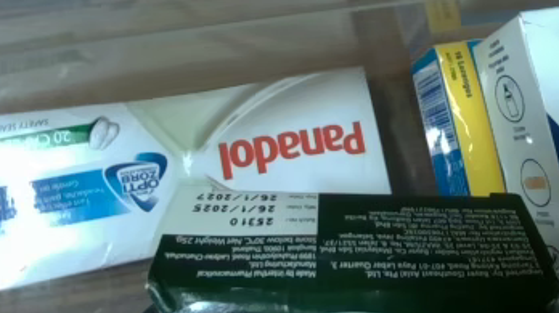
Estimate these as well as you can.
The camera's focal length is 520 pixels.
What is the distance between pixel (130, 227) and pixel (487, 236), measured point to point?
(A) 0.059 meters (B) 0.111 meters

B

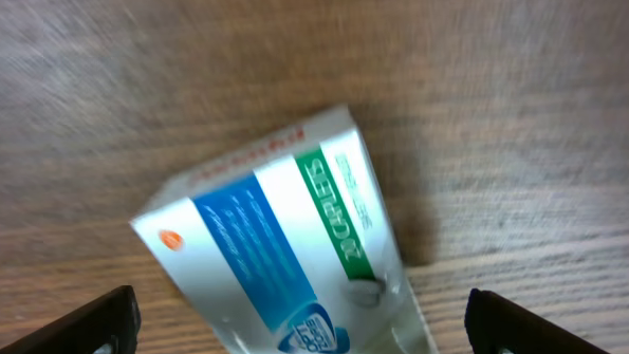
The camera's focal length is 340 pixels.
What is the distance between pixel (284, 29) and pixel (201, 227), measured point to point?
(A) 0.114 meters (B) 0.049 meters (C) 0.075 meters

B

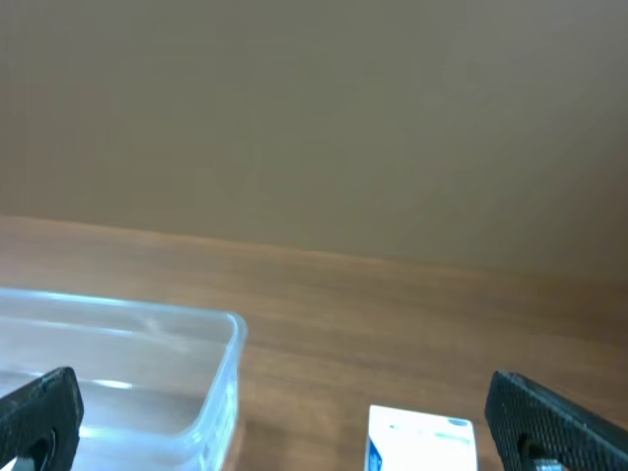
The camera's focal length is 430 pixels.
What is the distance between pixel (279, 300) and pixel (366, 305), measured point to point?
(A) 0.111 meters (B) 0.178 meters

A

